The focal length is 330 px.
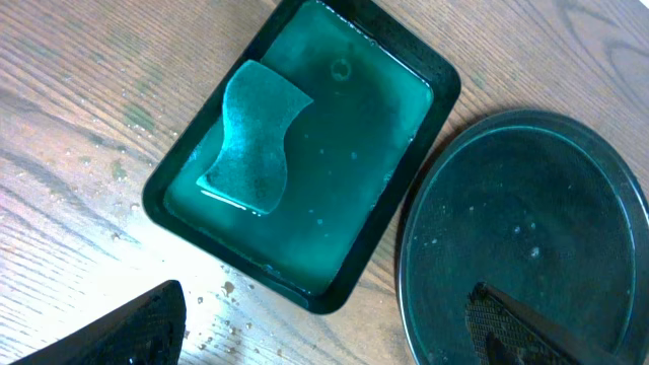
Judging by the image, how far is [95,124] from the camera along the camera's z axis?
0.273 m

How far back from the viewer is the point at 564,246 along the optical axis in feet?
1.279

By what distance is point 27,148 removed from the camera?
0.851ft

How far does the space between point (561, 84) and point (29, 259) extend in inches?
22.78

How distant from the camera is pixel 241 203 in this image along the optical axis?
0.272 m

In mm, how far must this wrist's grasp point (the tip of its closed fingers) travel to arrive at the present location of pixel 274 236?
214

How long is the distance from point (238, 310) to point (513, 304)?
26.3cm

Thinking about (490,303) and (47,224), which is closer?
(490,303)

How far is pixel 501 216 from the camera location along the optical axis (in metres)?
0.368

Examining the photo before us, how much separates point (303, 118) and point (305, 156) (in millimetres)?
38

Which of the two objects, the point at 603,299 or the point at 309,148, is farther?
the point at 603,299

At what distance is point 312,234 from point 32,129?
24.6 cm

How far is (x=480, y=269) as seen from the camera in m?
0.357

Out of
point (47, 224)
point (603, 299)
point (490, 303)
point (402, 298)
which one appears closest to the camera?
point (490, 303)

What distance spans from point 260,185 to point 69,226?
6.17 inches

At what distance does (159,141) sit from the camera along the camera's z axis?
0.285m

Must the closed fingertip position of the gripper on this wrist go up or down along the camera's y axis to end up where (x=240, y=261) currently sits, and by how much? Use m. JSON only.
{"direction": "down", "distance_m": 0.035}

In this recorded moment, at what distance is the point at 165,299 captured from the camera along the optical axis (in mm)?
85

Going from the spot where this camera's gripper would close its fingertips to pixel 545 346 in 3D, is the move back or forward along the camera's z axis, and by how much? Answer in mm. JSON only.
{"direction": "back", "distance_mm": 32}

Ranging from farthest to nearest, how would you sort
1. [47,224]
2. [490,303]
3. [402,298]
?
[402,298] → [47,224] → [490,303]

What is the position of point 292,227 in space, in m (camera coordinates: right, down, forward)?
(-0.032, 0.042, 0.309)

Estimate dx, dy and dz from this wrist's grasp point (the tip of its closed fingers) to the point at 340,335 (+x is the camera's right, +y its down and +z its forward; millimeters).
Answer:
(14, 112, 220)

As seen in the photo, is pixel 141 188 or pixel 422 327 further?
pixel 422 327

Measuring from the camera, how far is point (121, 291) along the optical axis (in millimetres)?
270

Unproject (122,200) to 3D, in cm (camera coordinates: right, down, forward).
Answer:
(-17.2, 1.4, 27.5)

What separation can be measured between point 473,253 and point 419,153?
0.129 meters

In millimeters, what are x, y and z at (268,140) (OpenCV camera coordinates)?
(-49, -36, 280)
